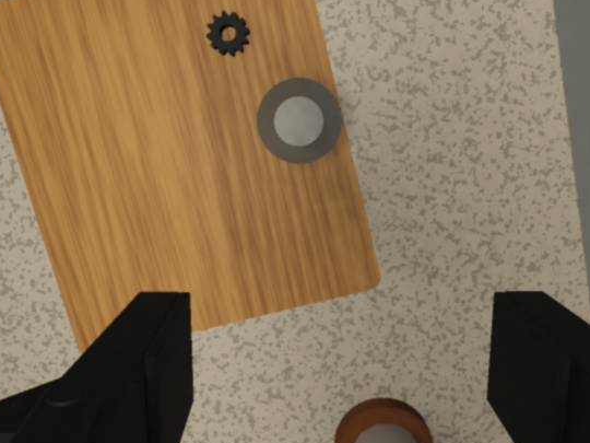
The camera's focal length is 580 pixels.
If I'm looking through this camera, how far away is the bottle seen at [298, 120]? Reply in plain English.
I'd estimate 355 mm.
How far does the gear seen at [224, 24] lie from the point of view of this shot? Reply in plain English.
About 471 mm from the camera.
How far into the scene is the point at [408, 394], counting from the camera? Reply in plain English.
545 mm from the camera.
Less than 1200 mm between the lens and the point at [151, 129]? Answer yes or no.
Yes.
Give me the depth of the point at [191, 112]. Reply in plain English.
501 mm from the camera.
